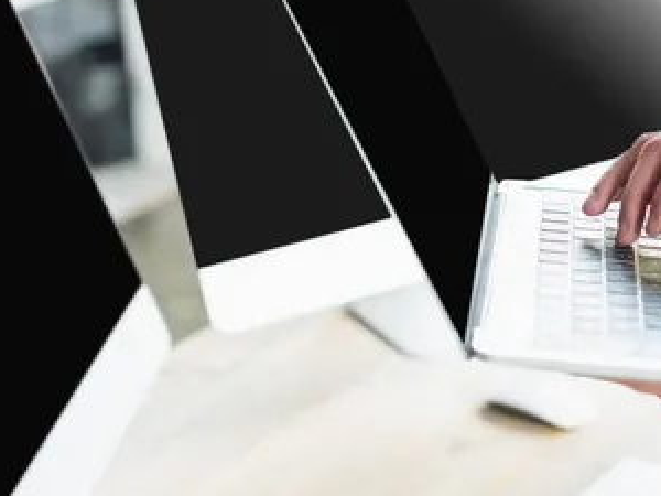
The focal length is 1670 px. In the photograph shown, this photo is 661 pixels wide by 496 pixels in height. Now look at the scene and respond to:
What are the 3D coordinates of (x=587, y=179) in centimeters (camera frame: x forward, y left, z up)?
(121, -19, 5)

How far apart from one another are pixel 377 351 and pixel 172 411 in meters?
0.21

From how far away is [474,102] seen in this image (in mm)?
1322

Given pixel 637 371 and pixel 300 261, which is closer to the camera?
pixel 637 371

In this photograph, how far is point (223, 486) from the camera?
133 cm

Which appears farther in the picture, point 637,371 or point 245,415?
point 245,415

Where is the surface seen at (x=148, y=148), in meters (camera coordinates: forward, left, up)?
(3.64, 0.39, 0.21)

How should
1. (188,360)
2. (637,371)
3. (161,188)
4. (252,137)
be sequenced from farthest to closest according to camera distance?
(161,188) → (188,360) → (252,137) → (637,371)

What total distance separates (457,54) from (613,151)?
0.52 ft

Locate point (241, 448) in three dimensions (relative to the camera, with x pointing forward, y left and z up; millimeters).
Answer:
(1387, 74, -166)

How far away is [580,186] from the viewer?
1155 mm

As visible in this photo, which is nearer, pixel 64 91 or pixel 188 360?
pixel 188 360

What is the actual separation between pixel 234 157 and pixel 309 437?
10.4 inches

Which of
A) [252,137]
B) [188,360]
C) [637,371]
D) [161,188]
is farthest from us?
[161,188]

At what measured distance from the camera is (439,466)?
1.34 meters

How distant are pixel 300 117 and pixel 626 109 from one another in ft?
0.90

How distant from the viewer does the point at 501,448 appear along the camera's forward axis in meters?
1.36

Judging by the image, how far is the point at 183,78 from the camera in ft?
4.13

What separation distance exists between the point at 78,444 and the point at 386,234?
344mm

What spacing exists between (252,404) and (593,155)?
0.37 metres

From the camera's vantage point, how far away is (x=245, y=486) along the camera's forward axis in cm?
133

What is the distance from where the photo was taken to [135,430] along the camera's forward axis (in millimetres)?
1432

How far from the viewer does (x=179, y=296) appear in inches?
129
